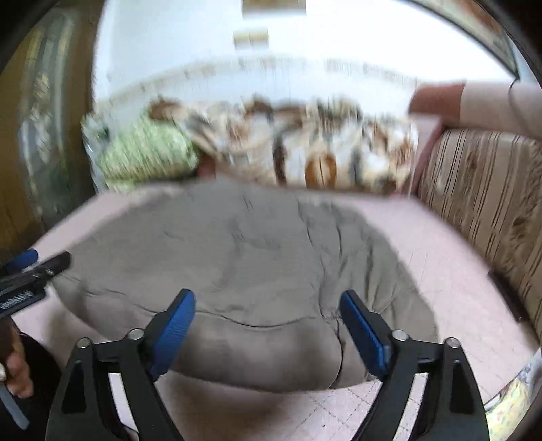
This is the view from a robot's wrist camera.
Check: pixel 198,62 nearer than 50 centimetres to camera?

No.

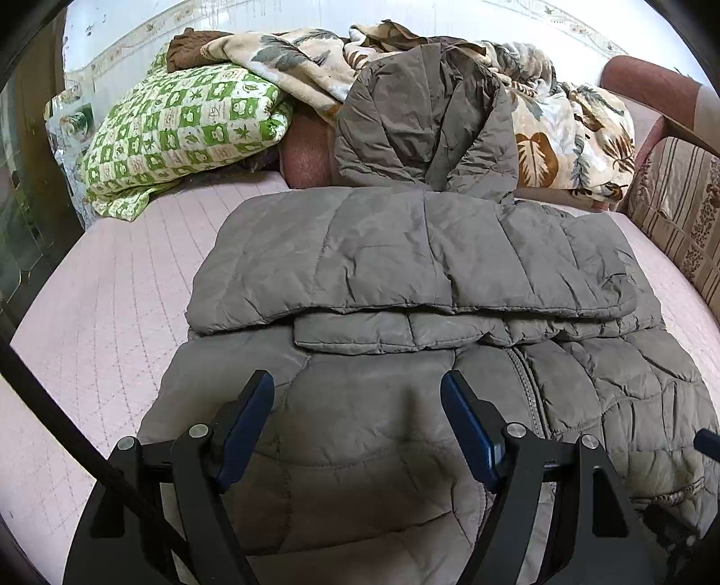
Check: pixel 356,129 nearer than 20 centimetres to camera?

No.

